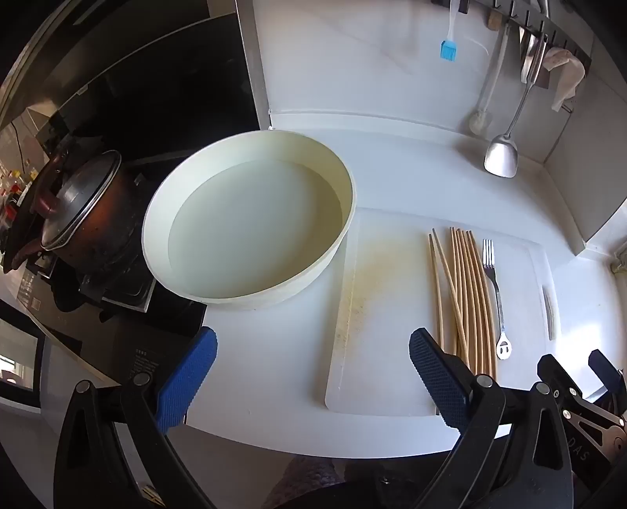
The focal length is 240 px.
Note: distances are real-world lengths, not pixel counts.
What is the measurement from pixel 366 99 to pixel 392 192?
22.6cm

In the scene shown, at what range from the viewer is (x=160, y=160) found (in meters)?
0.468

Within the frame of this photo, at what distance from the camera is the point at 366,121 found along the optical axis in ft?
1.462

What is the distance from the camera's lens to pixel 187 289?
0.276m

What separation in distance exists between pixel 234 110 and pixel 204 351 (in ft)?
1.471

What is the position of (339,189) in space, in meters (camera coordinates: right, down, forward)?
(0.036, -0.102, 0.330)

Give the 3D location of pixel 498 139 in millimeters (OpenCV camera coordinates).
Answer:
(388, -256, 344)

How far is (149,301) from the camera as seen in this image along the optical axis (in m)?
0.299

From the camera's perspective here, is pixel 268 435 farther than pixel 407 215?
No

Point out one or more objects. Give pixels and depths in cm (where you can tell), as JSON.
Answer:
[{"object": "blue silicone brush", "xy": [449, 49]}, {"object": "glass lid", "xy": [74, 211]}, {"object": "white brush", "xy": [486, 102], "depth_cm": 32.6}, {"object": "chopsticks", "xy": [464, 294], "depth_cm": 26.7}, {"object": "round cream basin", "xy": [250, 219], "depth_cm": 32.8}]

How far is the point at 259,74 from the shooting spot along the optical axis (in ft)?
1.150

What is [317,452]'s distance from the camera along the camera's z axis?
0.202 m

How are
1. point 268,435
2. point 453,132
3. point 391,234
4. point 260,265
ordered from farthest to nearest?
1. point 453,132
2. point 391,234
3. point 260,265
4. point 268,435

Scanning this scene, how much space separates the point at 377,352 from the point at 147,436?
0.245 meters

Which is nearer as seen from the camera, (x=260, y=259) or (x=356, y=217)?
(x=260, y=259)

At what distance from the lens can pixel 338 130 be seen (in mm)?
467

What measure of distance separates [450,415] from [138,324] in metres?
0.384

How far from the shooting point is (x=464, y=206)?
1.170 feet
